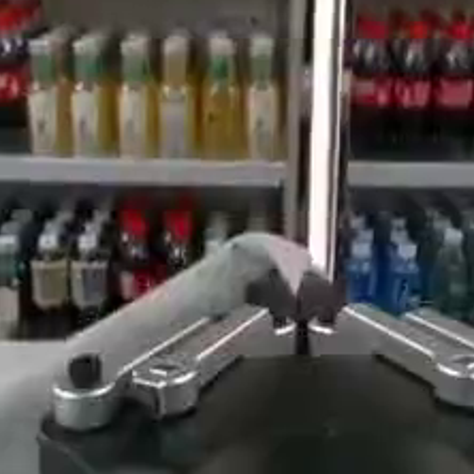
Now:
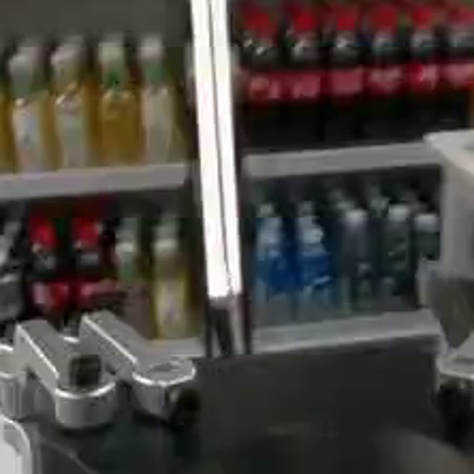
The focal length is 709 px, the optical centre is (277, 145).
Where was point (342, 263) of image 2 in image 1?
[435, 282]
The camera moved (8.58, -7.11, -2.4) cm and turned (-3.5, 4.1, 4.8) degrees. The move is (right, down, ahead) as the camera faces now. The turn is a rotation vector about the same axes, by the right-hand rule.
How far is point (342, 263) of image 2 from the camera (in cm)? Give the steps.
In image 1: (435, 282)
Lens distortion: small
Corrected for the turn = (435, 282) rotated by (3.5, -4.1, -4.8) degrees = (390, 225)
Parallax in x = 390 − 342 = 48 px
Pixels from centre = 390 − 277 = 113 px
Depth = (focal length × move right − pixels from centre × move ahead) ÷ parallax = (709 × 8.58 − 113 × (-2.4)) ÷ 48 = (6083.22 − (-271.2)) ÷ 48 = 6354.42 ÷ 48 = 132.4 cm
